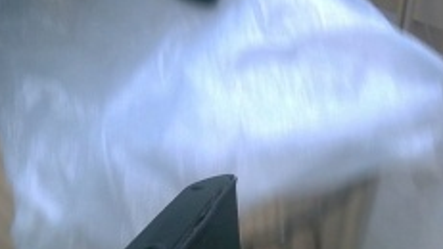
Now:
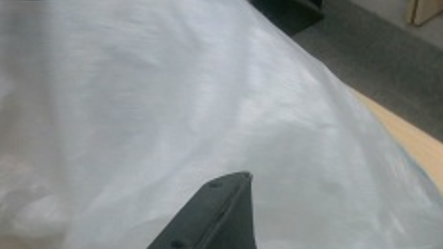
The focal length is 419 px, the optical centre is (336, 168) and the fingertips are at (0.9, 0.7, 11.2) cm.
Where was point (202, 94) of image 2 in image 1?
[287, 23]
